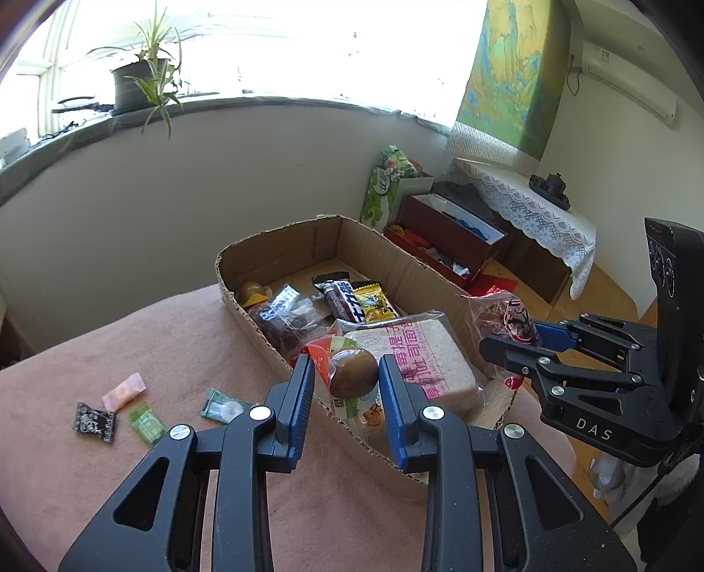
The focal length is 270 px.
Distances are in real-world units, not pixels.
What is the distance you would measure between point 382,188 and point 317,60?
98.1cm

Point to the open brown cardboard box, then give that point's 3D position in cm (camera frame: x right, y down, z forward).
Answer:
(282, 251), at (-7.1, -4.5, 28.8)

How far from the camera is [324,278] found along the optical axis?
0.930 ft

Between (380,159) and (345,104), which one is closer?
(345,104)

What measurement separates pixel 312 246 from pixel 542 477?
12.00 inches

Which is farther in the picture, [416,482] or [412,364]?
[412,364]

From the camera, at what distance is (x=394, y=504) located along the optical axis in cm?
14.9

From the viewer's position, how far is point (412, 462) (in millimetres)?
66

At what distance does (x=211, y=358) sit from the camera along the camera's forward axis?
214 mm

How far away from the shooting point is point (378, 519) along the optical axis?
13.9cm

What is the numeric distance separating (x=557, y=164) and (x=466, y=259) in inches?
67.94

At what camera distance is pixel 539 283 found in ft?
3.664

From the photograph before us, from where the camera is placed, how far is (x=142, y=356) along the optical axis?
0.196 metres

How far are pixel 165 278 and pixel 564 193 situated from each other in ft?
8.008

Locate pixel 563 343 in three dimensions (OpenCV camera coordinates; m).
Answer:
(0.149, 0.035, 0.140)

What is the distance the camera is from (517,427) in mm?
64

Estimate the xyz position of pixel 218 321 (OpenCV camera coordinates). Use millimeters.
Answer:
(-127, 29, 245)

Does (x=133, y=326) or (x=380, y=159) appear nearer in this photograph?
(x=133, y=326)
